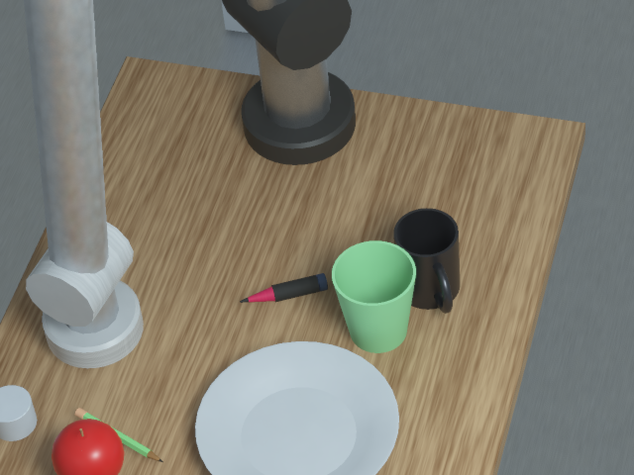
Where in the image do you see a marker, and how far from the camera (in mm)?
[290, 289], 2154 mm

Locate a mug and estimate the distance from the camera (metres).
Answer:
(431, 256), 2.079 metres

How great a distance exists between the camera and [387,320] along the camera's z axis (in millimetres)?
2059

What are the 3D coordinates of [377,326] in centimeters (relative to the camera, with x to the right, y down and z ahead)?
(6.2, 9.0, 206.5)

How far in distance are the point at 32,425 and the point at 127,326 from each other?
0.142m

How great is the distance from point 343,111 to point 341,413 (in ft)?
1.303

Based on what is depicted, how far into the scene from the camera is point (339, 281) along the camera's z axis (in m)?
2.081

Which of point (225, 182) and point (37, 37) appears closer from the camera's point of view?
point (37, 37)

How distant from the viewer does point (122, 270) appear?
2082mm

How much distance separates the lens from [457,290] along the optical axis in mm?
2149

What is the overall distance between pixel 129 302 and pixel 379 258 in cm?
26.8

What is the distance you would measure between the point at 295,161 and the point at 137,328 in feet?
0.951

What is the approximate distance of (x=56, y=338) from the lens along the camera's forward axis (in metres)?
2.110

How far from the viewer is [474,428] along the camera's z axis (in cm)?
204.0

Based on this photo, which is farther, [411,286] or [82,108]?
[411,286]

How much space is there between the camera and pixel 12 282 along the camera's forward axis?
3.276 metres

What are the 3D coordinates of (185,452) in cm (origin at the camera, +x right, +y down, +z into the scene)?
(-13.2, 21.7, 204.7)

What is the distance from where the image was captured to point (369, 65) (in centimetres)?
354.0
